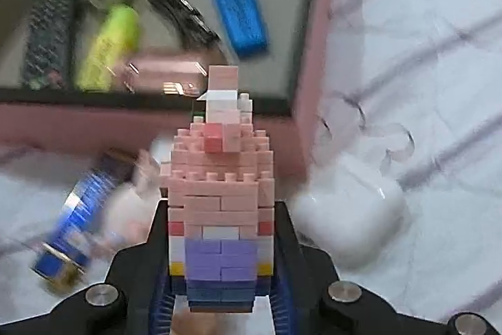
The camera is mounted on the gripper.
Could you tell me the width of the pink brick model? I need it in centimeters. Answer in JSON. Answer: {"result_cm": 2.6}
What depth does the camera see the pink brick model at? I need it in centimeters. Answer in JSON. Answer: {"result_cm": 9.9}
